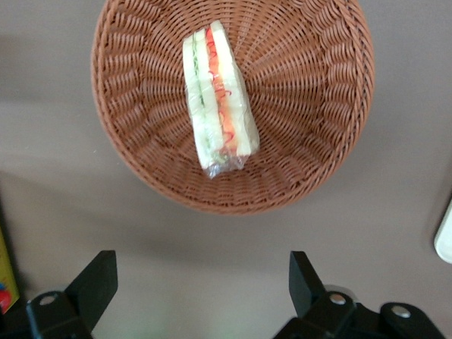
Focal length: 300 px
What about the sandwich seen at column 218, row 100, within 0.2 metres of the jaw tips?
Yes.

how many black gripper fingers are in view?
Two black gripper fingers are in view.

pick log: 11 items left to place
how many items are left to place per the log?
11 items

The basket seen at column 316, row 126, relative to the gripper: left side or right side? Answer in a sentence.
To line up with the basket seen at column 316, row 126, the gripper must shift right.

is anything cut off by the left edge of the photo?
Yes, a yellow item with some red on it is cut off at the left edge.

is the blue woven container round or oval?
The woven container is brown rather than blue, and it looks round.

